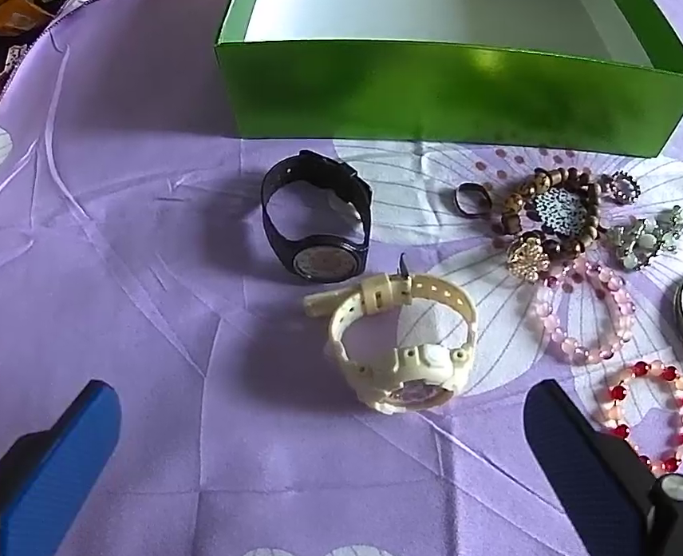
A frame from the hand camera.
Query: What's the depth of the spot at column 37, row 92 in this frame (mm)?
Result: About 315 mm.
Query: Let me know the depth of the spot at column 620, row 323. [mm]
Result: Depth: 225 mm.
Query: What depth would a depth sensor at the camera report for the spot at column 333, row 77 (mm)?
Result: Roughly 236 mm from the viewpoint.
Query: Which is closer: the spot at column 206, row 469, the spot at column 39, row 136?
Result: The spot at column 206, row 469, it seems.
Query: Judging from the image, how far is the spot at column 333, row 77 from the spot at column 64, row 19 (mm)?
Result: roughly 316 mm
